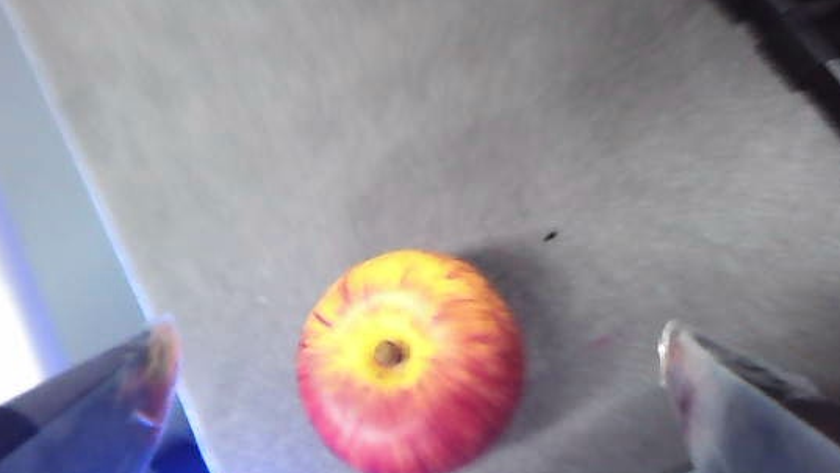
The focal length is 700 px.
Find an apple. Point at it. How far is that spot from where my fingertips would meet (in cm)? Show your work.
Where the fingertips would meet: pixel (424, 342), depth: about 13.4 cm
Apple: pixel (410, 362), depth: about 20.0 cm
Ahead = object depth - fingertip depth = 20.0 - 13.4 = 6.6 cm
Right of the fingertips: about -0.4 cm
Down from the fingertips: about 1.8 cm
Distance = sqrt(ahead^2 + right^2 + down^2) = sqrt(6.6^2 + (-0.4)^2 + 1.8^2) = 6.9 cm
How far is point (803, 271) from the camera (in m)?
0.250
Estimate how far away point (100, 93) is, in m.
0.314
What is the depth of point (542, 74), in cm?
28.4
